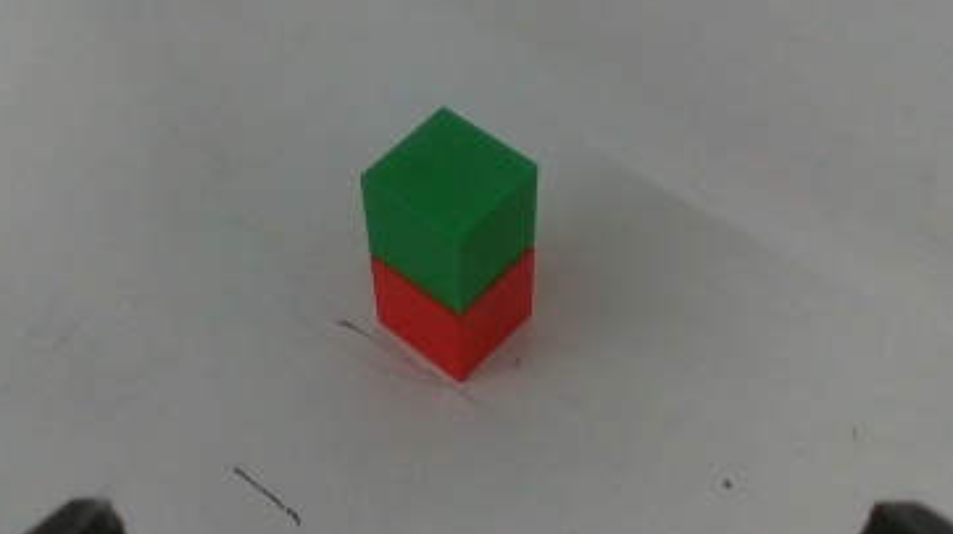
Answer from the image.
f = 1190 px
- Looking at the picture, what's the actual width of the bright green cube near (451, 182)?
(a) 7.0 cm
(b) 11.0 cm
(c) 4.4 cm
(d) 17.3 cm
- (a) 7.0 cm
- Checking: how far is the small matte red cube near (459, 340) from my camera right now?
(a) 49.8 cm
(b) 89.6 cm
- (a) 49.8 cm
